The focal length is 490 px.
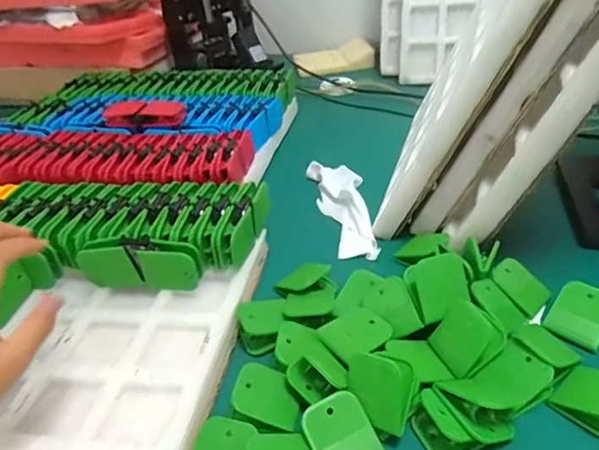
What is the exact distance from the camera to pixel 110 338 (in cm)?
46.0

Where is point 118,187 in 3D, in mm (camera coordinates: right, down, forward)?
(-210, -44, 587)

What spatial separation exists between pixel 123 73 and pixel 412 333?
0.73 metres

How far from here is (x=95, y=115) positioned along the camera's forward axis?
0.77m

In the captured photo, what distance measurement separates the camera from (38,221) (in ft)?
1.77

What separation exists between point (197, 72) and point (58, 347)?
58.6 centimetres

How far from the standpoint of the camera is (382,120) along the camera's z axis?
0.91 m

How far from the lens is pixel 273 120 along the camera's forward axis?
2.504 feet

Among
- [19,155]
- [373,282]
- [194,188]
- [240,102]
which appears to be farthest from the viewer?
[240,102]

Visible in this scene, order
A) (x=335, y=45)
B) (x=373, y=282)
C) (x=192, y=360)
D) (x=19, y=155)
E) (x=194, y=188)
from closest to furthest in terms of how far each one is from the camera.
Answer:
(x=192, y=360) < (x=373, y=282) < (x=194, y=188) < (x=19, y=155) < (x=335, y=45)

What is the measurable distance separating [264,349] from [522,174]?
11.29 inches

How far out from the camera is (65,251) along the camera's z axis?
51.7 centimetres

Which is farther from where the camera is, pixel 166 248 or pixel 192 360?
pixel 166 248

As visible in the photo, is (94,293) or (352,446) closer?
(352,446)

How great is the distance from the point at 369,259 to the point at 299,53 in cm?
72.7

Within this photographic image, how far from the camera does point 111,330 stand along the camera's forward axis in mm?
467

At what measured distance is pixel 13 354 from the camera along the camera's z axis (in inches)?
12.98

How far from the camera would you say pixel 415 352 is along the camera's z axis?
0.41 m

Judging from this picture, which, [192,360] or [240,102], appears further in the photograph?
[240,102]

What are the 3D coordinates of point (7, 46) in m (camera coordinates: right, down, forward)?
(-0.547, -0.335, 0.961)

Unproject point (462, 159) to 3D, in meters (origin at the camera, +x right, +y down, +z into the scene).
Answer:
(0.169, -0.067, 0.500)

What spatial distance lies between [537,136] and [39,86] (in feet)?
3.14

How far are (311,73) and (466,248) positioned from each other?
69.4cm
